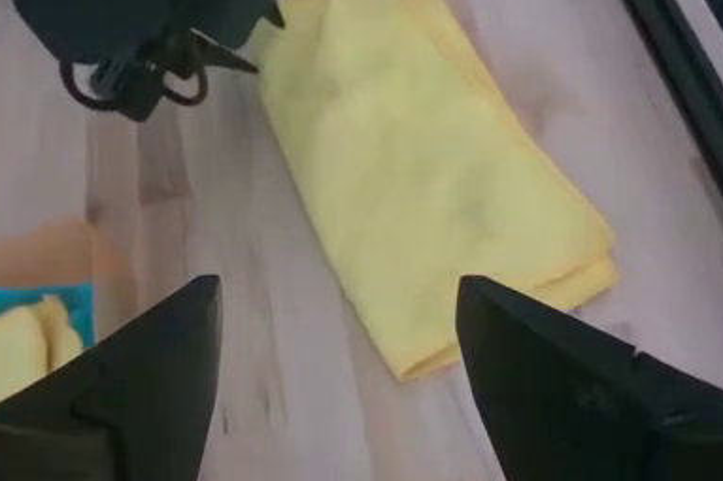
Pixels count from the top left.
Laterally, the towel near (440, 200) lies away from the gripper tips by 89 mm to the right.
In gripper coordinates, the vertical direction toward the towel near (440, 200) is down.
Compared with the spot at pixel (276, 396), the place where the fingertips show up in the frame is higher.
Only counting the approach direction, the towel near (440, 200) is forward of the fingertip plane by 266 mm.
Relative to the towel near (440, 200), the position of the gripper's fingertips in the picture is lower.
